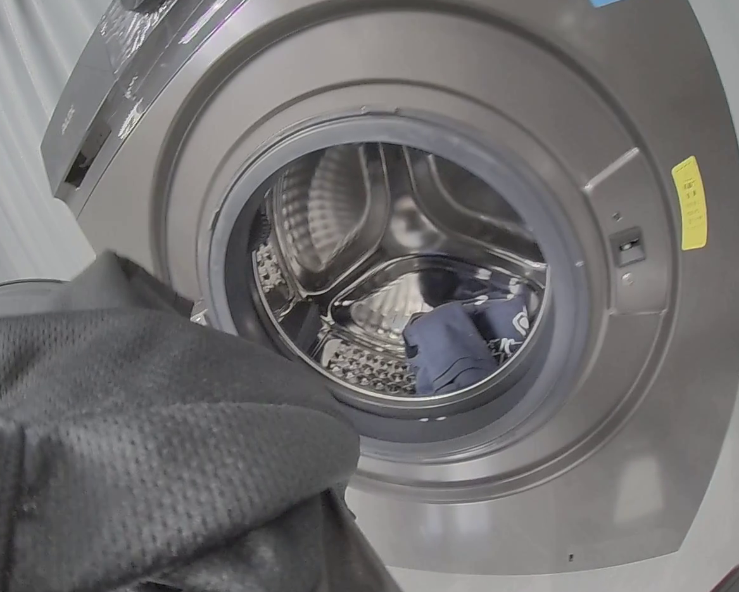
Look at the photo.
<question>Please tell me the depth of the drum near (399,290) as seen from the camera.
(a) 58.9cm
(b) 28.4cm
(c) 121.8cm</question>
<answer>a</answer>
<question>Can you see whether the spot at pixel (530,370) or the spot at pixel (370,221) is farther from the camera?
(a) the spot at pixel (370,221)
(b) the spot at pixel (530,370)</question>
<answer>a</answer>
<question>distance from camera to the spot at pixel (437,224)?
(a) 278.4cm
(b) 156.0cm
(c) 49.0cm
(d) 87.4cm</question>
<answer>c</answer>
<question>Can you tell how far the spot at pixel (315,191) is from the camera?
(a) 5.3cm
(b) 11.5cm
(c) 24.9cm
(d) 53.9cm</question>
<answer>d</answer>
